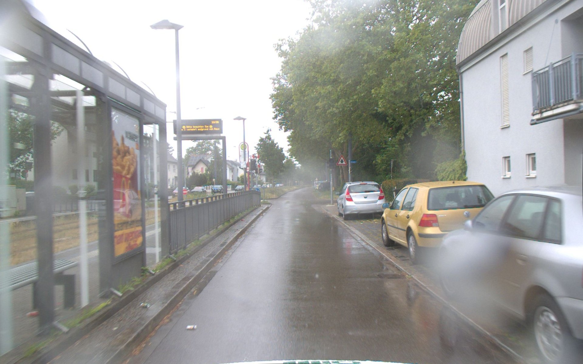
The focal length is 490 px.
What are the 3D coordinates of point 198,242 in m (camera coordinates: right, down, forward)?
(-2.12, 1.30, 10.61)

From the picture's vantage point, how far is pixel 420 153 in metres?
30.5

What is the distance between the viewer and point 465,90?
1964 cm

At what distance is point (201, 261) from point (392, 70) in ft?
53.2

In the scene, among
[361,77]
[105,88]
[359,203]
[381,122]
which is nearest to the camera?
[105,88]

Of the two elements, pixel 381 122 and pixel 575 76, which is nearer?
pixel 575 76

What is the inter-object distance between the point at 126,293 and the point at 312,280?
3.04 metres

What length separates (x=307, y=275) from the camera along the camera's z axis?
327 inches

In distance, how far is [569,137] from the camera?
12577 mm

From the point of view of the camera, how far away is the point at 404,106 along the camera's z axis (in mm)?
25591

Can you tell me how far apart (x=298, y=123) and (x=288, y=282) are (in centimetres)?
4970

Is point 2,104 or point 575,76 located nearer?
point 2,104

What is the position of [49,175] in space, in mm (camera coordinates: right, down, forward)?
(-2106, -27, 4188)

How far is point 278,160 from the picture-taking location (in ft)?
201

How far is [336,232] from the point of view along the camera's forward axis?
115 ft

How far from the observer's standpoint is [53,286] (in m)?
4.21

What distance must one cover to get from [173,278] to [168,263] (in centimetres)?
51

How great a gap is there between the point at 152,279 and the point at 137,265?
43 centimetres

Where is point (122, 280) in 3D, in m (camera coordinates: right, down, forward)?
(-2.13, 1.19, 6.01)

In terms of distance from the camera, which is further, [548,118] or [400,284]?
[548,118]

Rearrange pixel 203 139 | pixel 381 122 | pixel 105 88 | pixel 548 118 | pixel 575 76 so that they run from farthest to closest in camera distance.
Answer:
pixel 381 122, pixel 203 139, pixel 548 118, pixel 575 76, pixel 105 88

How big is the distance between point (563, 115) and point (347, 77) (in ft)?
57.5

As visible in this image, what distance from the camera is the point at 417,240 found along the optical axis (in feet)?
29.4
